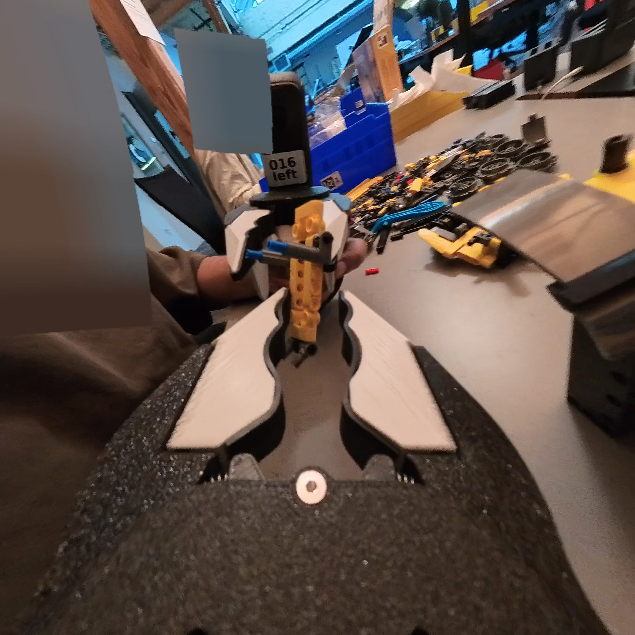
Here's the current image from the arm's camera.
**Question:** The grey curved panel at 550,213 — depth in metres? Just the number.
**Answer:** 0.066

**Question:** The table at 446,326 — depth in metres? Just the number.
**Answer:** 0.211

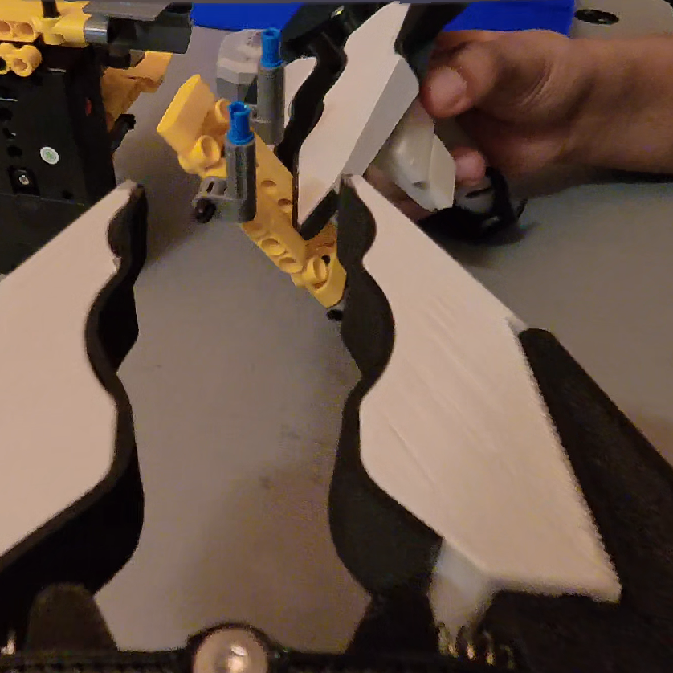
**Question:** The spot at 458,248 — depth in metres? Just the number.
**Answer:** 0.320

**Question:** The spot at 34,315 — depth in metres? Just the number.
**Answer:** 0.090

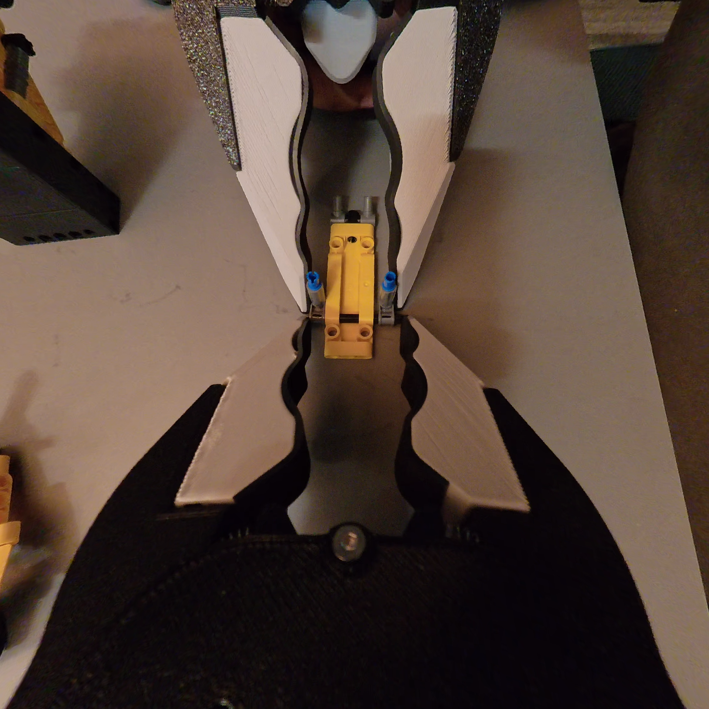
**Question:** The spot at 154,13 — depth in metres? Just the number.
**Answer:** 0.205

**Question:** The spot at 439,496 — depth in metres? Just the number.
**Answer:** 0.066

